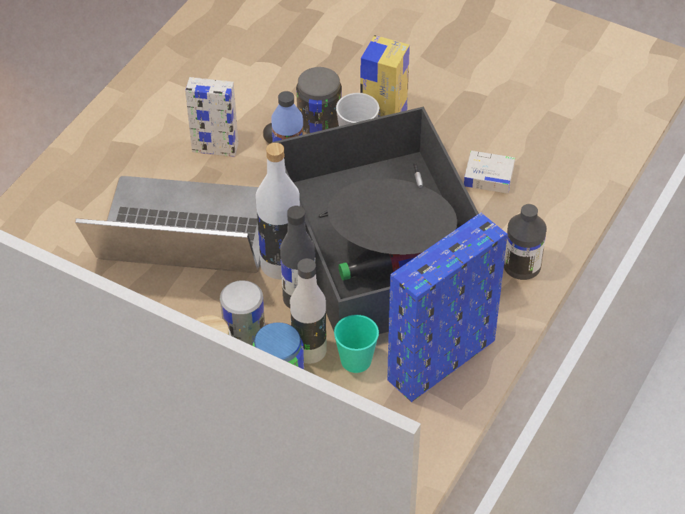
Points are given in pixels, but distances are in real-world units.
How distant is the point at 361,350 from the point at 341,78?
0.75m

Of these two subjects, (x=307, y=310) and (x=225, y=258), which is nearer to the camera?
(x=307, y=310)

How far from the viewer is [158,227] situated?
2.65 metres

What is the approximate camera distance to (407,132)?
2961 millimetres

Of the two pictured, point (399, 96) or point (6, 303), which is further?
point (399, 96)

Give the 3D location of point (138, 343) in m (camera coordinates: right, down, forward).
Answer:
(-0.312, 0.131, 2.362)

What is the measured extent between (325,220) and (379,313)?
289 mm

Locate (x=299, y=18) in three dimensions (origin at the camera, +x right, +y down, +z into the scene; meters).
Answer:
(-0.091, -0.506, 3.273)

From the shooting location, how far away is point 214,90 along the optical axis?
2.89 m

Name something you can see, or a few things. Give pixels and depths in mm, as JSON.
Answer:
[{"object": "plate", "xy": [391, 215], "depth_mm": 2784}, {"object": "bottle", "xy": [274, 210], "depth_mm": 2670}]

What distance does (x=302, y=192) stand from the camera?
294.7 centimetres

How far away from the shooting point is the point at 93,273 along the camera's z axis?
2324 mm

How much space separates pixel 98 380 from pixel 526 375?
48.97 inches

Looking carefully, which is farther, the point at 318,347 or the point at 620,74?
the point at 620,74

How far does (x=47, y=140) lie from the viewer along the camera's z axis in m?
3.94

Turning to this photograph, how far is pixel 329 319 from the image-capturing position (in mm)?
2748

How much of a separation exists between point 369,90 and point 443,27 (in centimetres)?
37.9

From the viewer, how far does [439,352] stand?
259.2 centimetres
